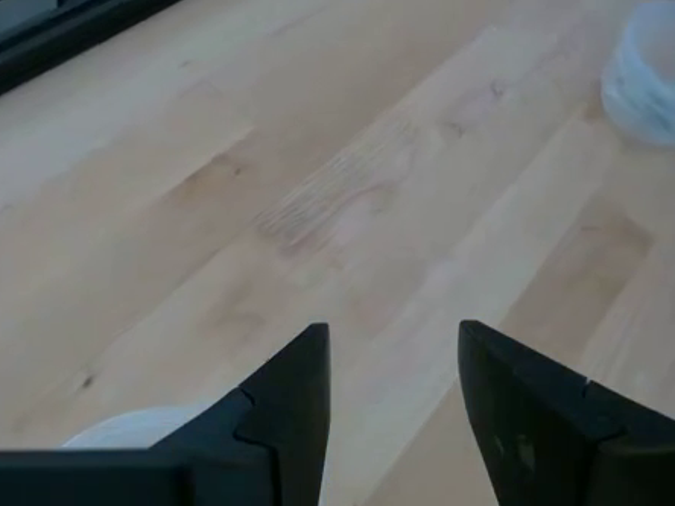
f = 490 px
**Could you work out the distance between the spot at (617, 339) and the spot at (313, 128) (cm)? Leave out the unit.**
22.6

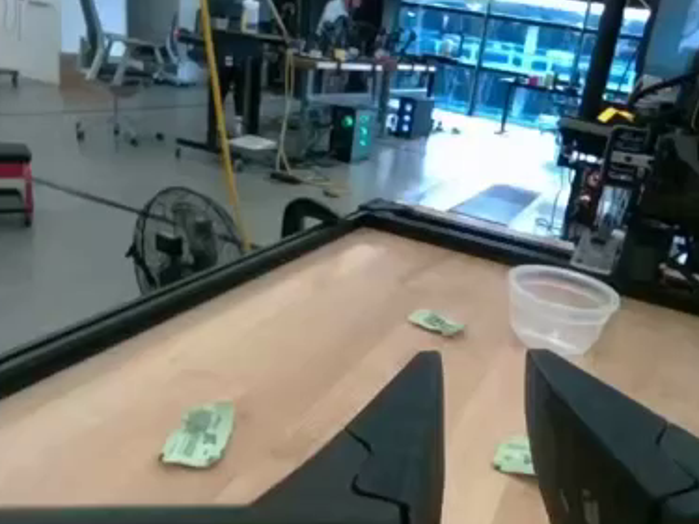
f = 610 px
**Could you work out the distance between the spot at (287, 181) and the spot at (343, 193) (cm)? Leave out the unit.**
53.6

